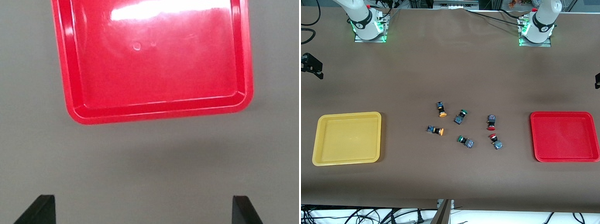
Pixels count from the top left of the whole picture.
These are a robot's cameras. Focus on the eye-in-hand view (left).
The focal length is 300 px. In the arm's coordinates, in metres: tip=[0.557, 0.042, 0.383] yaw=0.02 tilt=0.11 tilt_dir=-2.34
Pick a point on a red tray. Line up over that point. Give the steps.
Red tray: pixel (154, 39)
Going straight down, the gripper lands at: (174, 87)
Error right in the image ~ -0.034 m
Error up in the image ~ 0.087 m
Image right, in the arm's axes = (cos(yaw), sin(yaw)) = (cos(0.02), sin(0.02)) = (1.000, 0.020)
Image up, in the arm's axes = (-sin(yaw), cos(yaw)) = (-0.020, 1.000)
Move = error right * image right + error up * image up = -0.034 * (1.000, 0.020) + 0.087 * (-0.020, 1.000) = (-0.036, 0.086) m
New position = tip + move = (0.557, 0.042) + (-0.036, 0.086) = (0.521, 0.128) m
Length of the move = sqrt((-0.036)**2 + 0.086**2) = 0.093 m
Already lined up (within 0.02 m)? 0.093 >= 0.02, so no
